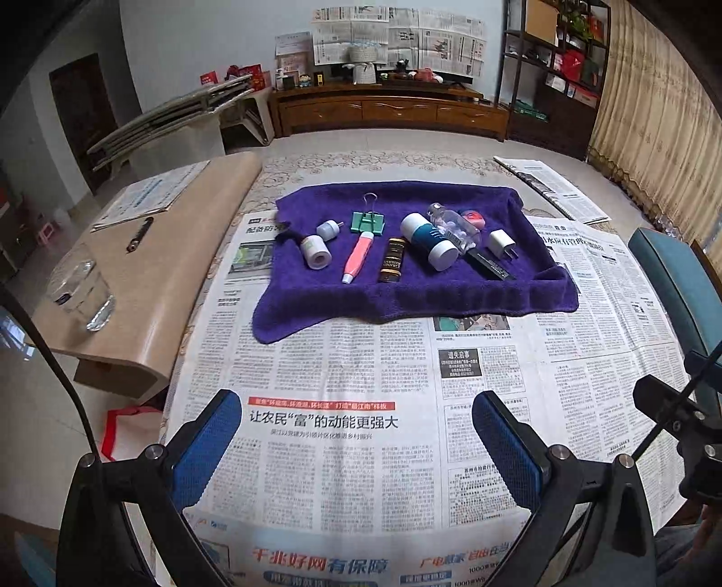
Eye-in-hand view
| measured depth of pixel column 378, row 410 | 9 in |
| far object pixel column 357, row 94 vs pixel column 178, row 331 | pixel column 357, row 94 |
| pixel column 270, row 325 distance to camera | 11 in |
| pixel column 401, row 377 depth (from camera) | 10 in |
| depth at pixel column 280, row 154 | 61 in |
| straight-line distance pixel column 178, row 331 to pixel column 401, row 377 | 10 in |
